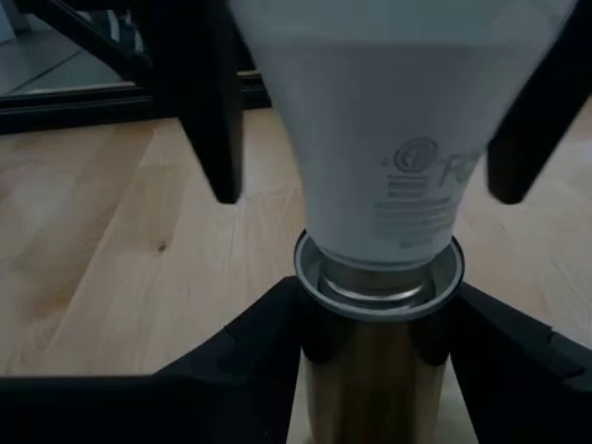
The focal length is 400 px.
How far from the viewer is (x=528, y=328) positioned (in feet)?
0.235

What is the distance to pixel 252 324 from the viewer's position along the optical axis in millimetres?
78

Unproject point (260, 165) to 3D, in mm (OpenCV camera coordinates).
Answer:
(-27, -44, 322)

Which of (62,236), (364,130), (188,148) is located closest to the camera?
(364,130)

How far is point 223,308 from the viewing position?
0.193 meters

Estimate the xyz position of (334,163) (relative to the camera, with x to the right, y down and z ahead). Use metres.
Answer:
(0.007, -0.010, 0.068)

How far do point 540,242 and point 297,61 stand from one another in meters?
0.206

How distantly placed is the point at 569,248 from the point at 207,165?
0.204 metres

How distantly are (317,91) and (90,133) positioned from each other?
41.4 cm

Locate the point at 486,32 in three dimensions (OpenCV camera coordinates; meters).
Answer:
(0.025, -0.024, 0.049)

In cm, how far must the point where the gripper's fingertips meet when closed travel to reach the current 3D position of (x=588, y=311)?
12.7

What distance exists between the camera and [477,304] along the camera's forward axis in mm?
84

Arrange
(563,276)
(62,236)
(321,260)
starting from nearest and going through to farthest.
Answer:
(321,260) < (563,276) < (62,236)

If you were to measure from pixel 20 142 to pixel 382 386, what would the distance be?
441 mm

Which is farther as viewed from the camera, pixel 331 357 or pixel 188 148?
pixel 188 148

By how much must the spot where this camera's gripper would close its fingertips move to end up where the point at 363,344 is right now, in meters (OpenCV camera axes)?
(-0.006, 0.007, -0.024)

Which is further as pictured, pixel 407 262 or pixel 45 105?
pixel 45 105

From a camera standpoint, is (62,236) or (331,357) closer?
(331,357)

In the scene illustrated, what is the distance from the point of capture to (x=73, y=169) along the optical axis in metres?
0.345

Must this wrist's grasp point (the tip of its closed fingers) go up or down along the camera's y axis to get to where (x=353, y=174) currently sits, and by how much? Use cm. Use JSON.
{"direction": "up", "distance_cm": 2.7}

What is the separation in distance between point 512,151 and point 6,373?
20.4cm

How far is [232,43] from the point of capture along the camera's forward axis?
0.079m

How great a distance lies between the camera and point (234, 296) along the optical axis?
200mm

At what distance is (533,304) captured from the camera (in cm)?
17.4

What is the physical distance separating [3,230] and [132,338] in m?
0.152

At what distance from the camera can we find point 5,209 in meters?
0.296

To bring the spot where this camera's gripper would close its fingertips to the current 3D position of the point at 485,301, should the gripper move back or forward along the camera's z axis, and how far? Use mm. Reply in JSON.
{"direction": "back", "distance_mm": 22}
